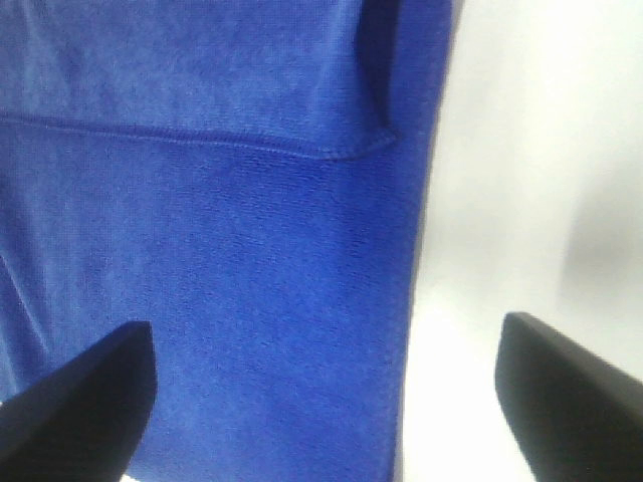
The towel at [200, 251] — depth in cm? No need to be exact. 20
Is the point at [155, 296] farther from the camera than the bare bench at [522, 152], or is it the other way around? point at [155, 296]
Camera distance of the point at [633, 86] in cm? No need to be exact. 14
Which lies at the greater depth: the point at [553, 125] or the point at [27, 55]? point at [27, 55]
